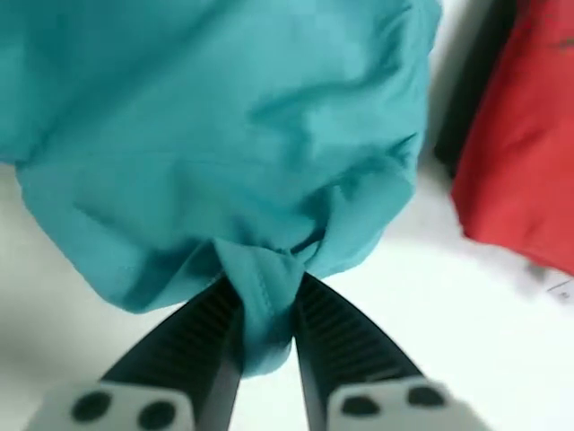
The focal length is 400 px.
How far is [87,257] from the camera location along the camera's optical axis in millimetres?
167

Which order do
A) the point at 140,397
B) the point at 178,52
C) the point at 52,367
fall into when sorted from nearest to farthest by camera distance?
the point at 140,397
the point at 178,52
the point at 52,367

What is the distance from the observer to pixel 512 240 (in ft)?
0.54

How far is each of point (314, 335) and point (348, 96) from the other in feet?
0.36

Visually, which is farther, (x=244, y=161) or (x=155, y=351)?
(x=244, y=161)

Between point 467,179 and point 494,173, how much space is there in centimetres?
1.1

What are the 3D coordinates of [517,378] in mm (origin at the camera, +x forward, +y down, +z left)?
(225, 90, -123)

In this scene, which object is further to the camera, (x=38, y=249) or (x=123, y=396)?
(x=38, y=249)

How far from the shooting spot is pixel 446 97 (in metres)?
0.20

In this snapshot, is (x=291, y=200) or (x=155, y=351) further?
(x=291, y=200)

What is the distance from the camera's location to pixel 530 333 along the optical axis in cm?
22.0

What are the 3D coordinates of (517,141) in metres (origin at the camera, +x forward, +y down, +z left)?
(0.158, -0.029, -0.086)

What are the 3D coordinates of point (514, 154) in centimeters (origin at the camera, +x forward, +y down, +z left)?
(15.7, -2.4, -8.5)

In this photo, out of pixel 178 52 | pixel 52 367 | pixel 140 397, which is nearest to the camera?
pixel 140 397

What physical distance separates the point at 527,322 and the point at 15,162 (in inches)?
10.39

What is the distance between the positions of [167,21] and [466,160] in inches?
5.32

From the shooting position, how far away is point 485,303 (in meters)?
0.21

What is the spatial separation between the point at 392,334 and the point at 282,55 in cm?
14.8

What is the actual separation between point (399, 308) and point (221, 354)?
0.14 metres

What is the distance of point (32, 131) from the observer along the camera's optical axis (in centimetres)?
17.3

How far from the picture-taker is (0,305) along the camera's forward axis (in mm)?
197

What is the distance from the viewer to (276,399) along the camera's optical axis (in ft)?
0.71

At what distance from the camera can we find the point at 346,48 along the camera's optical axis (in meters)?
0.17
